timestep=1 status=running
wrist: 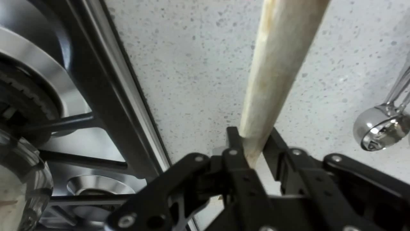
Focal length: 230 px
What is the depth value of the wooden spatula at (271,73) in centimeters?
~10.0 centimeters
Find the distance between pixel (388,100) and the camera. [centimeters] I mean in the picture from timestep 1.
~18.6 centimeters
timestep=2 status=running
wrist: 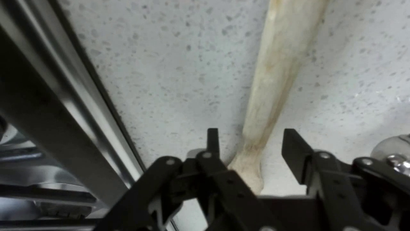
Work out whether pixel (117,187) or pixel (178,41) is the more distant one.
pixel (117,187)
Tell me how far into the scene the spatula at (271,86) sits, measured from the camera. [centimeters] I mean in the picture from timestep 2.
~13.6 centimeters
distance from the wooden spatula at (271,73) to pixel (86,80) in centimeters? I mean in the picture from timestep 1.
~12.1 centimeters
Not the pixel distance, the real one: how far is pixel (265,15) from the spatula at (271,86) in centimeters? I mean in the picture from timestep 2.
~4.2 centimeters
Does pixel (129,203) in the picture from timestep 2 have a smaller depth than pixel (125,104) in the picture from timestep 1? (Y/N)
Y
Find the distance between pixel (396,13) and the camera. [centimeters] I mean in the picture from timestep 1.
~15.4 centimeters
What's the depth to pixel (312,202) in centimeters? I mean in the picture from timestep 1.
~8.5 centimeters
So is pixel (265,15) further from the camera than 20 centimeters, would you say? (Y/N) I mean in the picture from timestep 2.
N
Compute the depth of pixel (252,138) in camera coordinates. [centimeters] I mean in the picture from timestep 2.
~17.7 centimeters
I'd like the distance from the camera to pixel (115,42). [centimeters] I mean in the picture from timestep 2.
~11.8 centimeters
